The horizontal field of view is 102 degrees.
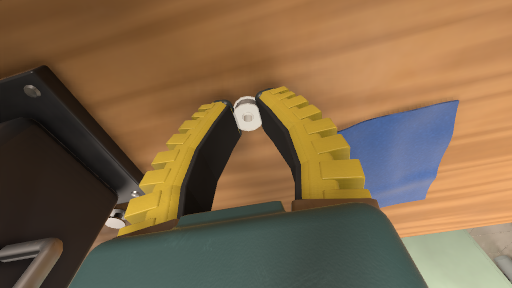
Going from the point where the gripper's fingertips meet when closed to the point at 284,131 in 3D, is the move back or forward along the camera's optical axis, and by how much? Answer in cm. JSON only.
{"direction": "back", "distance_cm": 4.3}

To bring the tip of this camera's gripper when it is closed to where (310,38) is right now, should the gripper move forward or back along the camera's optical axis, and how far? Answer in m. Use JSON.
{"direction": "back", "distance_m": 0.019}

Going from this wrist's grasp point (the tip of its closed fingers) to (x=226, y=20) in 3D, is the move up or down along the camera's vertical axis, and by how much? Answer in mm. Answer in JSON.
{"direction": "up", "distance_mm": 48}

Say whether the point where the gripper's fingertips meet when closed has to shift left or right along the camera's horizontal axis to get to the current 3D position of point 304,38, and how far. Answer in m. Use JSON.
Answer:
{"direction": "right", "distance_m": 0.033}

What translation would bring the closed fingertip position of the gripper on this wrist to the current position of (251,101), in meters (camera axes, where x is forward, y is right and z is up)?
(-0.002, 0.002, 0.010)

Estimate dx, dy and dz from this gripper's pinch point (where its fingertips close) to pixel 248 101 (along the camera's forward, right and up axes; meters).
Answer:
(-0.003, 0.000, 0.009)

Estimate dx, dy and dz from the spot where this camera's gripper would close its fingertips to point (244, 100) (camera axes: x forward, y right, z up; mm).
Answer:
(-1, -2, 10)

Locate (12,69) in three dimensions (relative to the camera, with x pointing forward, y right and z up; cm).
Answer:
(12.7, -14.7, 4.5)

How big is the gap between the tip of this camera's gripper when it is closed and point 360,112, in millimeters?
82

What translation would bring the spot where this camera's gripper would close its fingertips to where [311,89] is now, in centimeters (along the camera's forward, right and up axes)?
(0.0, 4.2, 1.8)

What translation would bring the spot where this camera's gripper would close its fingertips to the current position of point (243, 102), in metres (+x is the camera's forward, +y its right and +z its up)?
(-0.003, -0.003, 0.009)

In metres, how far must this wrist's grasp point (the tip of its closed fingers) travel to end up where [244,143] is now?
0.033

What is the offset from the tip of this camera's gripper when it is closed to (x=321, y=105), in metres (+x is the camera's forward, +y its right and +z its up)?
(0.008, 0.051, 0.009)

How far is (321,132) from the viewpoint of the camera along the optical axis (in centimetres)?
8.7

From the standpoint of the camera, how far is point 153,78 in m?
0.132

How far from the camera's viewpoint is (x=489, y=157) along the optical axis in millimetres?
183

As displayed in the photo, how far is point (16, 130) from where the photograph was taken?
12.1cm
